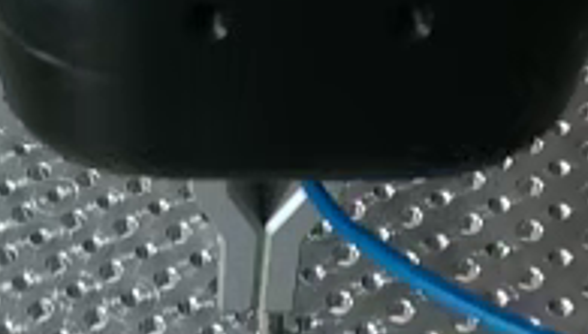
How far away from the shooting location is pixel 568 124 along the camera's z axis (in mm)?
359

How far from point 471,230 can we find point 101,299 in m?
0.131

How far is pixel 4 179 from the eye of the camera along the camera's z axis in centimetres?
34.1

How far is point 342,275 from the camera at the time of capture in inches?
12.38

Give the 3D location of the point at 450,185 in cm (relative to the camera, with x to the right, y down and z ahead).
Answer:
(5.6, 0.7, 34.1)

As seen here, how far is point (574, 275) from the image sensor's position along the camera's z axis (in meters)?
0.316

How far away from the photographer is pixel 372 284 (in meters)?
0.316

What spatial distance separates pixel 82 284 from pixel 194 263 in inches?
1.57

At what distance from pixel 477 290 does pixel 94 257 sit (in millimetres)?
132

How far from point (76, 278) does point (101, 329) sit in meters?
0.023

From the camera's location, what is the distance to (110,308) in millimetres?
306

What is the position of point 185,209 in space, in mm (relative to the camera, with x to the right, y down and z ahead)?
(-40, 15, 333)

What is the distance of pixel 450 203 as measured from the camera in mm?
335

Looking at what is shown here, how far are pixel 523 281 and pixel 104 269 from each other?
0.469ft

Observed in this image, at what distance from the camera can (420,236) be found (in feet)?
1.068

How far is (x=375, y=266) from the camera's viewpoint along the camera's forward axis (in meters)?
0.317

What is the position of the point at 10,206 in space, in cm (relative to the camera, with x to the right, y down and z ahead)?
(-10.5, 1.4, 33.3)

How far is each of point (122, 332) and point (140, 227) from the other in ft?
0.143
